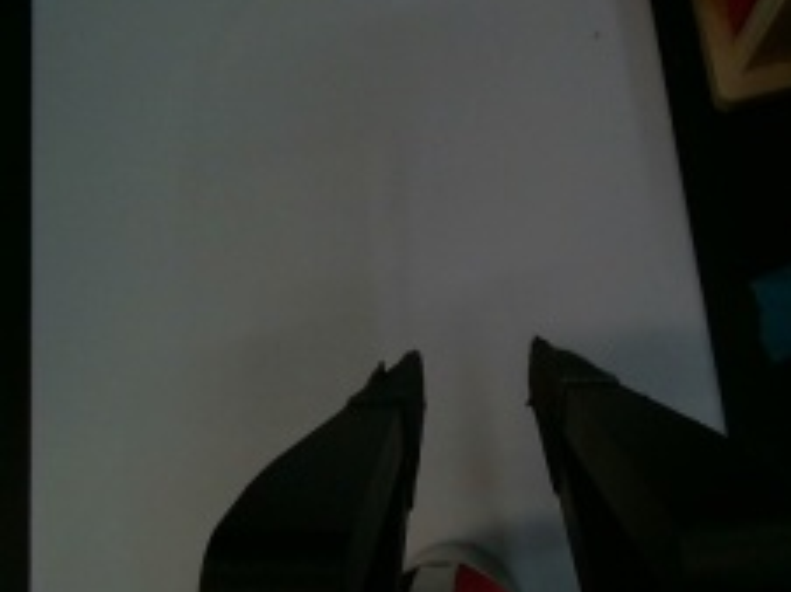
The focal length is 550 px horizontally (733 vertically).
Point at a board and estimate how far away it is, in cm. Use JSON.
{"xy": [313, 180], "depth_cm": 23.9}
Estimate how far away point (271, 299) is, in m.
0.235
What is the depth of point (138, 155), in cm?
25.1
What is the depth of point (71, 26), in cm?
26.4
